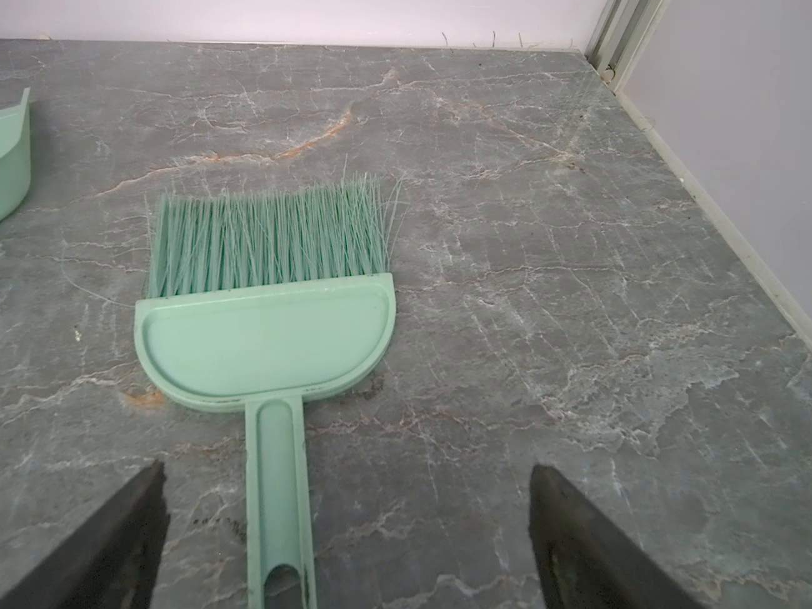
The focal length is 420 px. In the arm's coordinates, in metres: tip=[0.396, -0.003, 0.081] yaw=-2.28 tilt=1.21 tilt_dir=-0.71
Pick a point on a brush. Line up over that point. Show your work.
Brush: at (266, 332)
Going straight down, the gripper lands at: (341, 552)
Offset right in the image ≈ -0.035 m
Offset up in the image ≈ 0.079 m
Image right, in the arm's axes = (cos(yaw), sin(yaw)) = (cos(-2.28), sin(-2.28)) = (-0.651, -0.759)
Image up, in the arm's axes = (-sin(yaw), cos(yaw)) = (0.759, -0.651)
Move = offset right · image right + offset up · image up = -0.035 · (-0.651, -0.759) + 0.079 · (0.759, -0.651) = (0.083, -0.025) m
New position = tip + move = (0.396, -0.003) + (0.083, -0.025) = (0.479, -0.028) m
Distance to move = √(0.083² + (-0.025)²) = 0.087 m
Lined up already (within 0.02 m)? 0.087 ≥ 0.02, so no
